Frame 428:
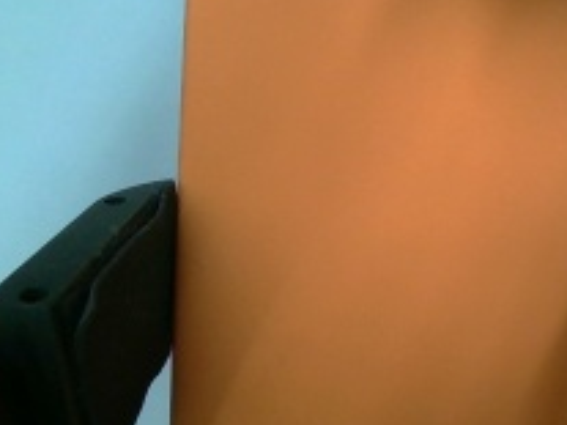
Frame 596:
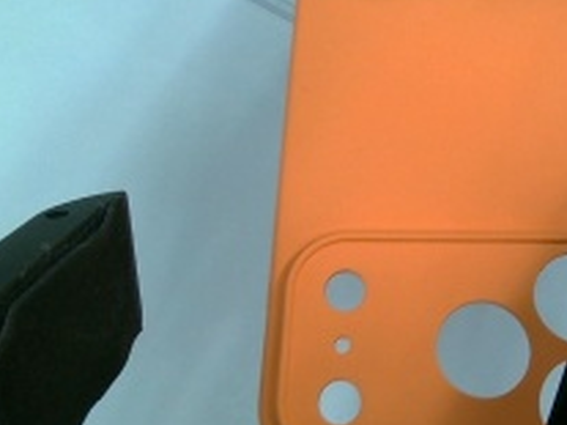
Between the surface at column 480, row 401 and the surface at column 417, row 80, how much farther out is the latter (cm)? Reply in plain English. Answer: By about 2.5 cm.
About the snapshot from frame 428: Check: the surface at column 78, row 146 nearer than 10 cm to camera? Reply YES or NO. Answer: NO
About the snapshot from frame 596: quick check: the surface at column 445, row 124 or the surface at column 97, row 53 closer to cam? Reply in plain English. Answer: the surface at column 445, row 124
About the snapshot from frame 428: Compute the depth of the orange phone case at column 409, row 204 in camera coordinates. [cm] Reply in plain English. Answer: Close to 8.5 cm.
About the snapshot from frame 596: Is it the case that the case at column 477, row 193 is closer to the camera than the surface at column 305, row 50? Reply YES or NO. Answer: YES
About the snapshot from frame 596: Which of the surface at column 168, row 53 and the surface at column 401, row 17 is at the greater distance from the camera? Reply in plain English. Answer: The surface at column 168, row 53 sits farther back.
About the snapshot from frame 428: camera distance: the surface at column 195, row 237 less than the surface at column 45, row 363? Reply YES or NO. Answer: NO
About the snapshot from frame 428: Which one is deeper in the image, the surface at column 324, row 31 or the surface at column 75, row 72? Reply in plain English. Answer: The surface at column 75, row 72, it's more distant.
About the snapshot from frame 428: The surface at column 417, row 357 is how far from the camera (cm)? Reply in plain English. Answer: That's 8.1 cm.
